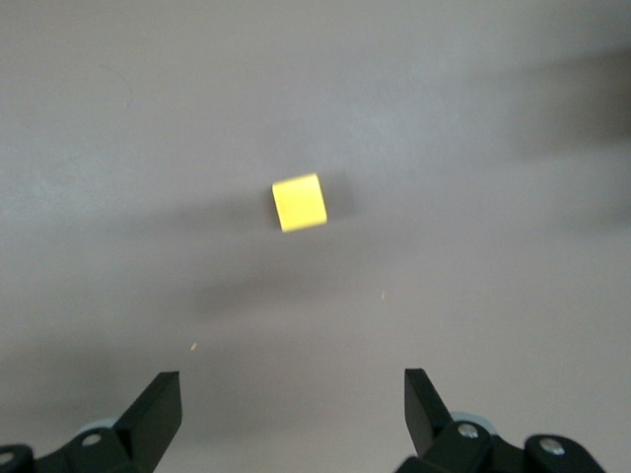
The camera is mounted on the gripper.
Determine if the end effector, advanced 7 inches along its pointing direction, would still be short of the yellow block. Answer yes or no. Yes.
